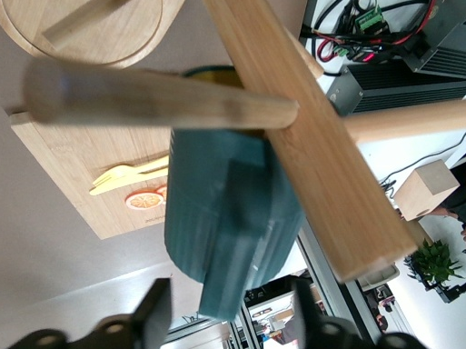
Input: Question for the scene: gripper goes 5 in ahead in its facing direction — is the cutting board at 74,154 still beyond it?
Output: yes
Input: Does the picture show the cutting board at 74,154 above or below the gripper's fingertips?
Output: above
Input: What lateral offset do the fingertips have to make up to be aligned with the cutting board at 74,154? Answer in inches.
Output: left: 8.1 in
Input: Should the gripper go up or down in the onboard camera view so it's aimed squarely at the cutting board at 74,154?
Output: up
